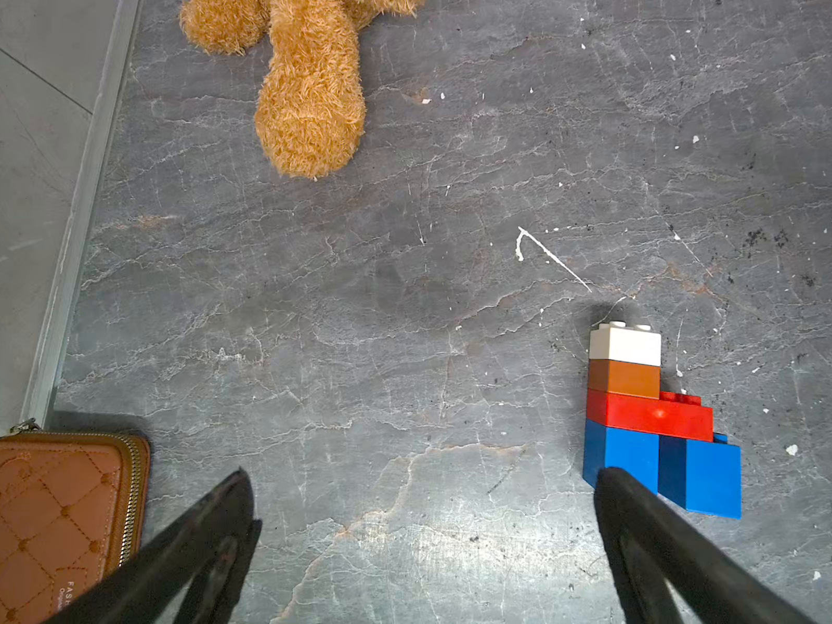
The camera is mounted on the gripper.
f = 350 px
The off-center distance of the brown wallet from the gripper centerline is 0.236 meters to the left.
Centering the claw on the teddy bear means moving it 0.075 meters to the left and 0.090 meters up.
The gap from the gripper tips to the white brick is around 0.177 meters.
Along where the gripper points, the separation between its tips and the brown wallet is 0.088 meters.
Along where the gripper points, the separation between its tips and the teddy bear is 0.194 meters.
